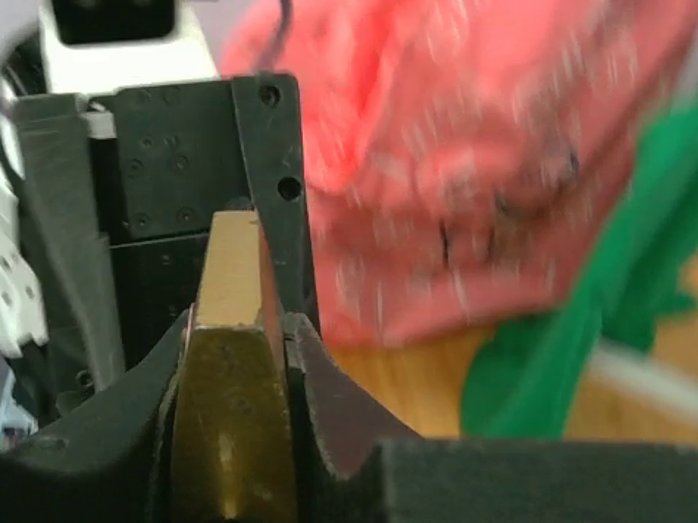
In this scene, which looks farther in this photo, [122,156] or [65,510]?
[122,156]

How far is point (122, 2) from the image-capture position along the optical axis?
19.8 centimetres

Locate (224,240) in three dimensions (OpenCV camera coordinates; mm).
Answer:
(-23, -4, 112)

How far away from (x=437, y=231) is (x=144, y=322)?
1.528 feet

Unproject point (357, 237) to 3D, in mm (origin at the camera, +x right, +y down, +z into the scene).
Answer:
(7, -23, 610)

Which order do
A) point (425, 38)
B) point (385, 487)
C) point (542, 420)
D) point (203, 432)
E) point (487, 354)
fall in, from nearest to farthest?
point (385, 487)
point (203, 432)
point (542, 420)
point (425, 38)
point (487, 354)

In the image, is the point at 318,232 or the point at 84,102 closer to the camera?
the point at 84,102

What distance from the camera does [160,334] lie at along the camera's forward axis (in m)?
0.21

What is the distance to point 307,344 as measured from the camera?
0.397 feet

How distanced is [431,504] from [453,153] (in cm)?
51.5

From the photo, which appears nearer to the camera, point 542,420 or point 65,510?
point 65,510

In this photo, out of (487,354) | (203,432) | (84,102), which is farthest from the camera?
(487,354)

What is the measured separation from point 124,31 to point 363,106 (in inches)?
11.53

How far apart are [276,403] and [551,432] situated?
0.33 m

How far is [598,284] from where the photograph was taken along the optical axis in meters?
0.35

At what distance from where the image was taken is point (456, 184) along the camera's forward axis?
0.55 meters

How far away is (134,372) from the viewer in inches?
3.98

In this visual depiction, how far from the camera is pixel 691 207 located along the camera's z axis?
513 millimetres

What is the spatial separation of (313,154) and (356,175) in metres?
0.04

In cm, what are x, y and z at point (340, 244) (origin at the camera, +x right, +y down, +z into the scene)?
(-1.0, -1.6, 59.8)

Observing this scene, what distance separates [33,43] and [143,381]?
211 mm

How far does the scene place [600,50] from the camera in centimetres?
53.2

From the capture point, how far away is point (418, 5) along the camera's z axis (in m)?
0.45
